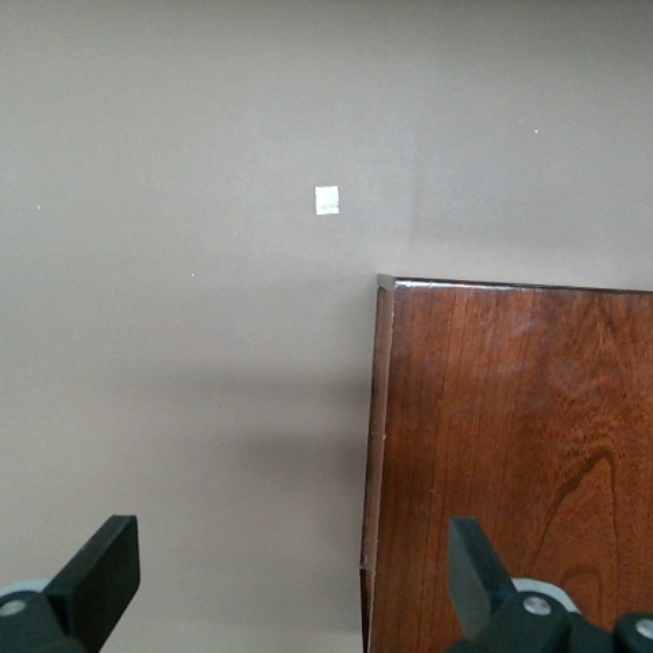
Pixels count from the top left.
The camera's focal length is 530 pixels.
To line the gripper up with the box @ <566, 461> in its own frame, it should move 18.1 cm right and 4.8 cm down.
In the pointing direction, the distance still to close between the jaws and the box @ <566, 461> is 20.6 cm.
